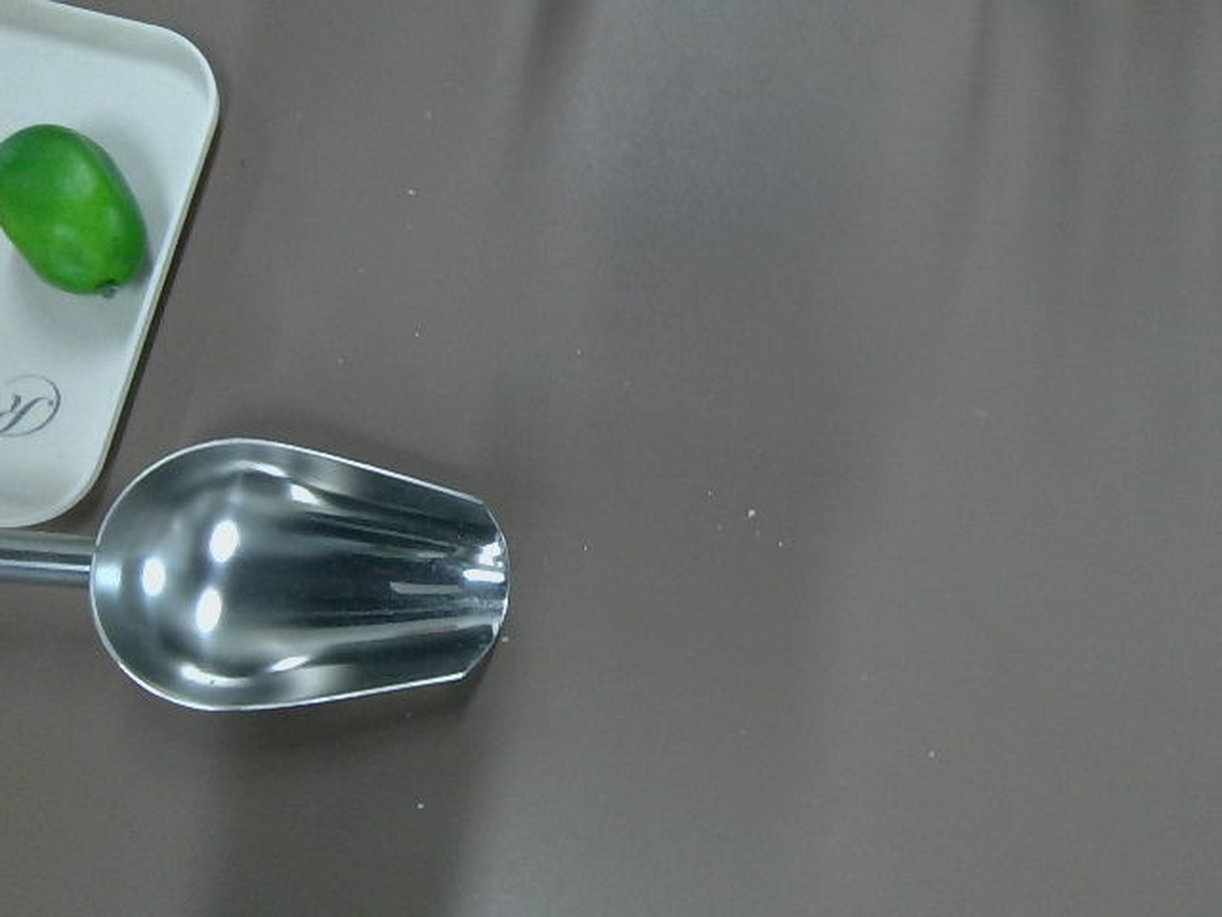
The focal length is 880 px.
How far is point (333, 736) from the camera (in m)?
0.351
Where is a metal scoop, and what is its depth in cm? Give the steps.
Pixel: (260, 574)
Edges: (254, 440), (254, 707)
Size in the image = 707 - 440 = 267 px
Real size: about 10.1 cm
Distance = focal length * real size / size in the image = 880 * 10.1 / 267 = 33.3 cm
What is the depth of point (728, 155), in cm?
39.5
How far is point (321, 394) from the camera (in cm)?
37.1
